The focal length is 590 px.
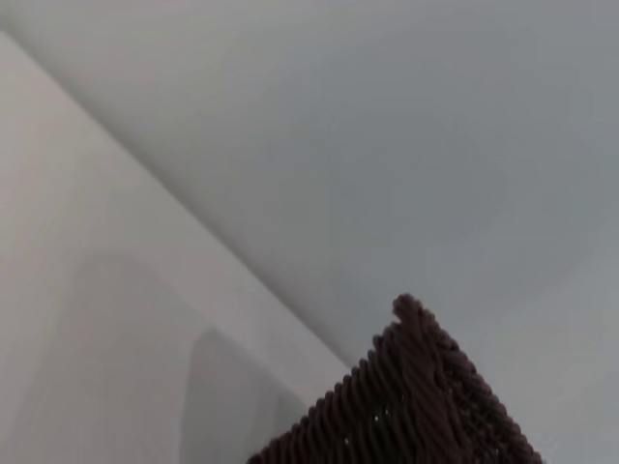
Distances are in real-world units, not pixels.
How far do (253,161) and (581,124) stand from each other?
205 mm

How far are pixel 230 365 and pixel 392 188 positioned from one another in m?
0.157

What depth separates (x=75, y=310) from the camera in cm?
25.4

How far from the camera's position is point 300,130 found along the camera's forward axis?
362 mm

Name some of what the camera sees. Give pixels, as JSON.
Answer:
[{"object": "basket", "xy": [417, 406]}]

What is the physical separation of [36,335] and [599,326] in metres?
0.423

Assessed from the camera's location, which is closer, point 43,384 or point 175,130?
point 43,384

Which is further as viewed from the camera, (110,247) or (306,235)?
(306,235)

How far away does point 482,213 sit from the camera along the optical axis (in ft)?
1.334

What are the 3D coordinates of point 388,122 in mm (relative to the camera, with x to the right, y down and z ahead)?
(52, -69, 363)

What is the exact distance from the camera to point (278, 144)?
1.203 ft

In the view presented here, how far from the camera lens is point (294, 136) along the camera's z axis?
1.195 feet

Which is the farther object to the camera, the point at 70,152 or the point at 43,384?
the point at 70,152

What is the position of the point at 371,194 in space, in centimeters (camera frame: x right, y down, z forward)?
(4.6, -2.7, 39.5)

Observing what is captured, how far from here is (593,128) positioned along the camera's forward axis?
371mm

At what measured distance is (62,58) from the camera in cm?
32.5

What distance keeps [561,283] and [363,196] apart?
0.577 ft

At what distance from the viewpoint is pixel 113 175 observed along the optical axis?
0.334 m
